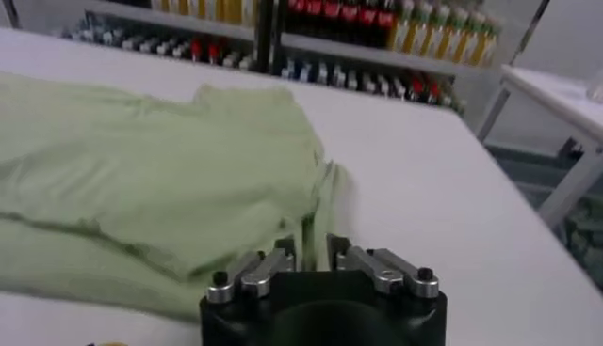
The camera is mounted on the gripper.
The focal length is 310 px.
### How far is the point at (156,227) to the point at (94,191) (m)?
Approximately 0.097 metres

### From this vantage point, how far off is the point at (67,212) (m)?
Approximately 0.339 metres

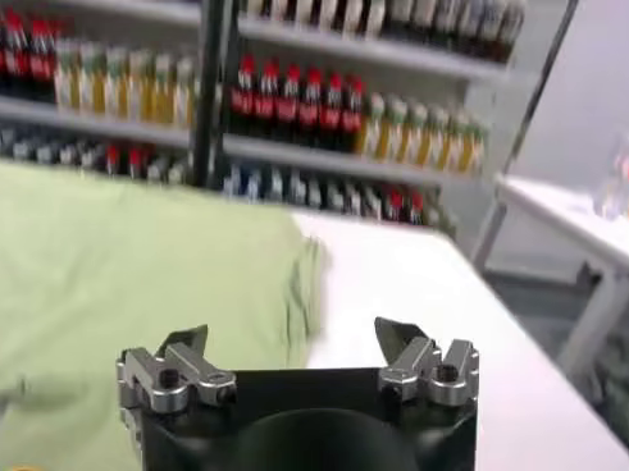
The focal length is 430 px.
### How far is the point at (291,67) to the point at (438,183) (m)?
Approximately 0.661 metres

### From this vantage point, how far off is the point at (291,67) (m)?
Approximately 1.472 metres

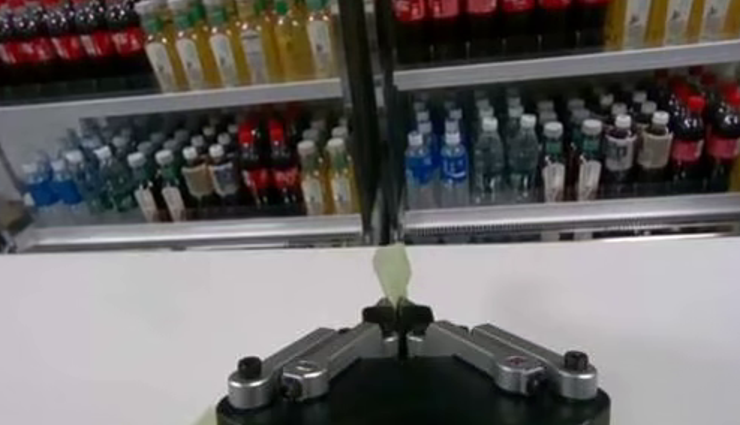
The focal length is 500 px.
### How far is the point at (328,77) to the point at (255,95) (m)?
Approximately 0.163 metres

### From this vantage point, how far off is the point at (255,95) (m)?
Approximately 1.069 metres

